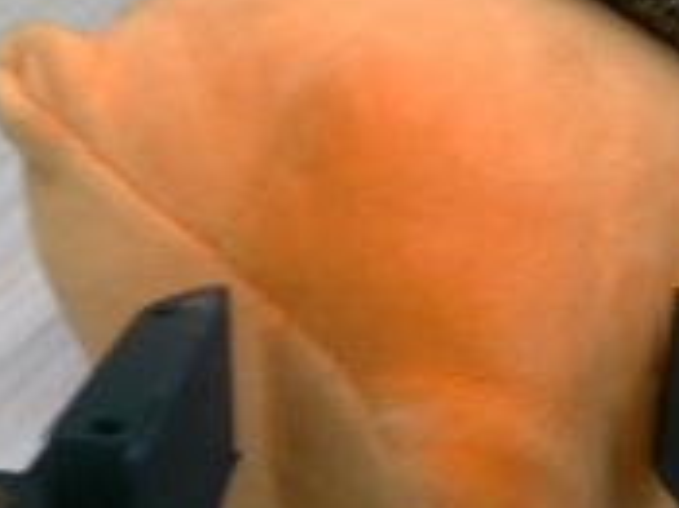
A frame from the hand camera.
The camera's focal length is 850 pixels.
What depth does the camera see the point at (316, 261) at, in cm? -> About 9.3 cm.
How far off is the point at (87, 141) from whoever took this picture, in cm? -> Approximately 10.3 cm.
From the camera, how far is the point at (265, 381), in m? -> Depth: 0.097 m.
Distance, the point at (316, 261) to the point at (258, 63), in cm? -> They're about 2.3 cm apart.
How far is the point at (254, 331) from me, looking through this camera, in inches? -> Maybe 3.8 in.
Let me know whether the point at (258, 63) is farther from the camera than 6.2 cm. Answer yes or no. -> yes
